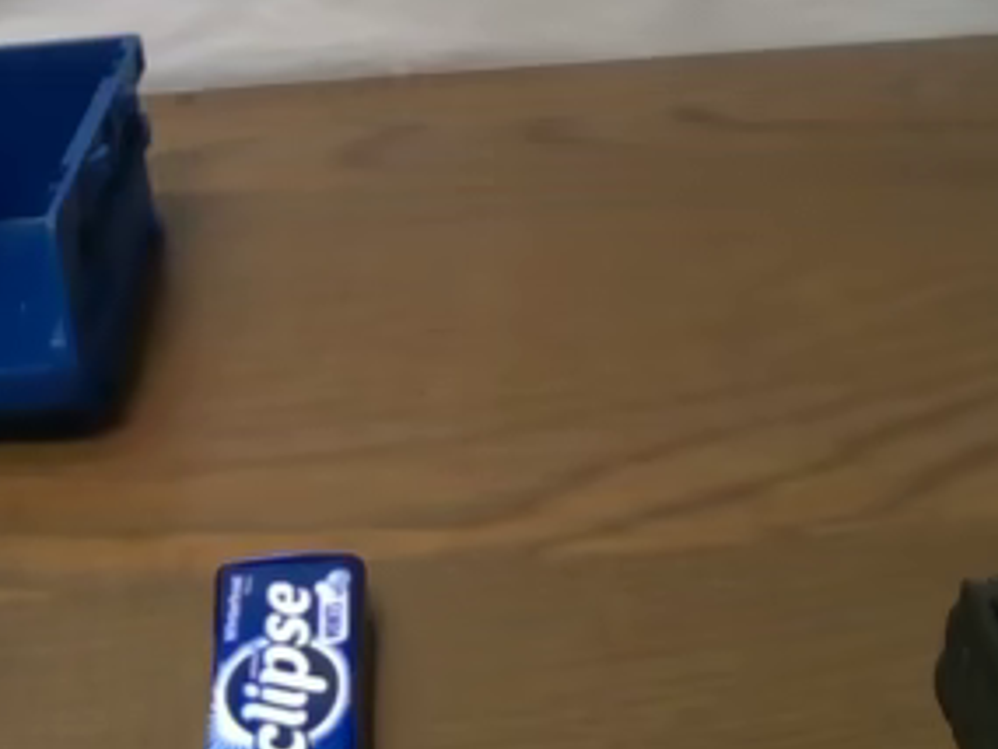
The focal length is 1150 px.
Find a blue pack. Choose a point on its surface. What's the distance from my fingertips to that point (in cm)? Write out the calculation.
Where the fingertips would meet: pixel (424, 576), depth ≈ 9.9 cm
Blue pack: pixel (285, 698), depth ≈ 26.1 cm
Forward = object depth − fingertip depth = 26.1 − 9.9 = 16.2 cm
Right of the fingertips ≈ -3.1 cm
Down from the fingertips ≈ 7.8 cm
Distance = √(forward² + right² + down²) = √(16.2² + (-3.1)² + 7.8²) = 18.2 cm
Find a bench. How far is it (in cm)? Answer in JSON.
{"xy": [884, 355], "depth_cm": 39.5}
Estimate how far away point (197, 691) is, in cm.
29.2
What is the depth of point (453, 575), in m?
0.321
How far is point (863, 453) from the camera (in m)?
0.354
